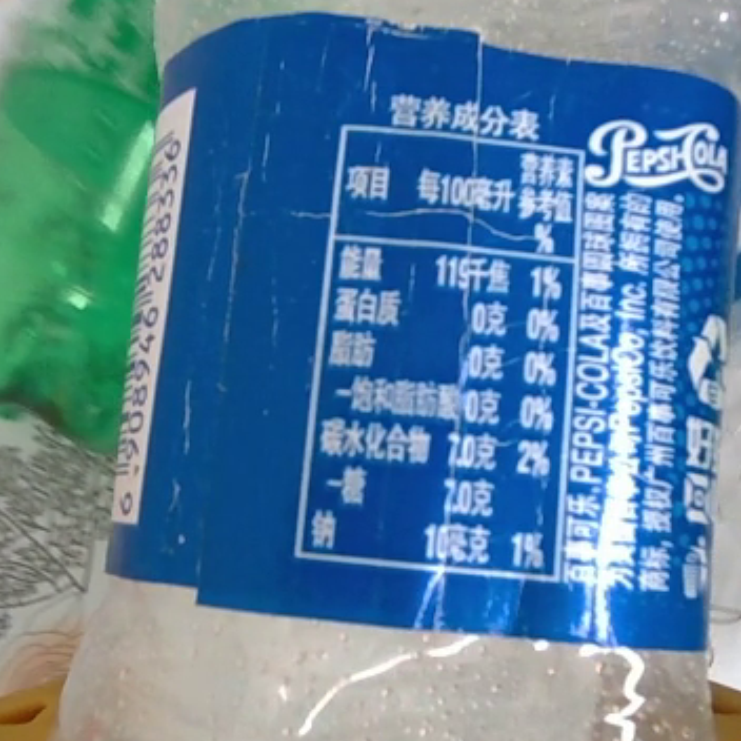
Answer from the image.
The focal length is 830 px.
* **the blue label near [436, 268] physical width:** 4.3 cm
